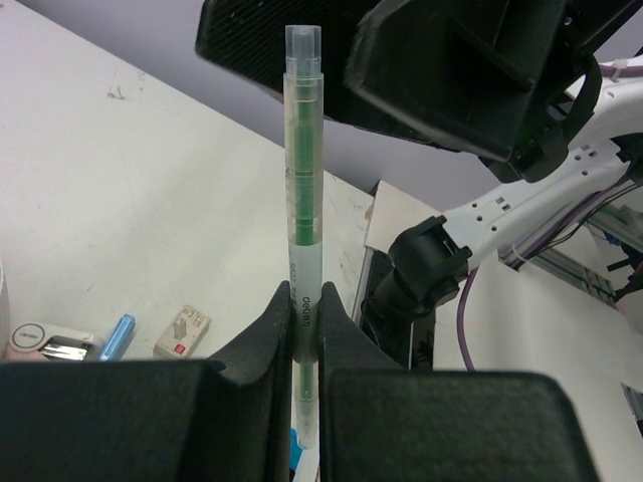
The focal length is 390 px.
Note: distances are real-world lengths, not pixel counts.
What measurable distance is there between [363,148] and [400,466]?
70.7cm

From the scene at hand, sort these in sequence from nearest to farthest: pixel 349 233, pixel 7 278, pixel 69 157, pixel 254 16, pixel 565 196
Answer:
pixel 254 16 < pixel 7 278 < pixel 565 196 < pixel 69 157 < pixel 349 233

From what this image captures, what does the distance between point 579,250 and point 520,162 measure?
89.1cm

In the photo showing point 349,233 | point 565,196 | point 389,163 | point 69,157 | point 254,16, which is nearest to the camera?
point 254,16

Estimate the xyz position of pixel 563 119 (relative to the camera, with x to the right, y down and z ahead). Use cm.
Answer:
(15.2, -8.0, 25.1)

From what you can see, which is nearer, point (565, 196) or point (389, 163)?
point (565, 196)

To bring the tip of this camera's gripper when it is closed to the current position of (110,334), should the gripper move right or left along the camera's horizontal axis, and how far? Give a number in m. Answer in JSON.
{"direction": "left", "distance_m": 0.195}

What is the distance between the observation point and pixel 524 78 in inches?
4.64

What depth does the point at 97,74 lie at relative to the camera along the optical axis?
0.599 meters

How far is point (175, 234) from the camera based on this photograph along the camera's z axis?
1.541 feet

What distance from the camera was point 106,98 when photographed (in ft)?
1.877

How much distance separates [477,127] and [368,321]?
0.394 meters

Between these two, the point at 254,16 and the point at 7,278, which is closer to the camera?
the point at 254,16

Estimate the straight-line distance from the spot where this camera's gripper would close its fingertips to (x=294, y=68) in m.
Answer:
0.087

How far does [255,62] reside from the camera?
9.9 cm

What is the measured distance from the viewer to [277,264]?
1.671 ft

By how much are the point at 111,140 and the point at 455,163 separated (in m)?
0.544

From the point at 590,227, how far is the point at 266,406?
1495 millimetres

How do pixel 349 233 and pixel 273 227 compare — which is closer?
pixel 273 227

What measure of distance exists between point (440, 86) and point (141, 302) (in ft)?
1.245

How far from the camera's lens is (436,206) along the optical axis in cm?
75.1

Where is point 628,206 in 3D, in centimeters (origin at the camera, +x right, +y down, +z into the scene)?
(99.9, -12.5, 128.6)

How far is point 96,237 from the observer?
421mm

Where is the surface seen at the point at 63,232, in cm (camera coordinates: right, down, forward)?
(-27.8, -1.2, 40.8)

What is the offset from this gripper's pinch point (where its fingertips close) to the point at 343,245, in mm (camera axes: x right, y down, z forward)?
(31, -22, 440)

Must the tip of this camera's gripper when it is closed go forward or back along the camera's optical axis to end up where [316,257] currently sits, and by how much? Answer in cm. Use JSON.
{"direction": "back", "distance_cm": 3.3}

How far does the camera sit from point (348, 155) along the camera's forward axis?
72.1 cm
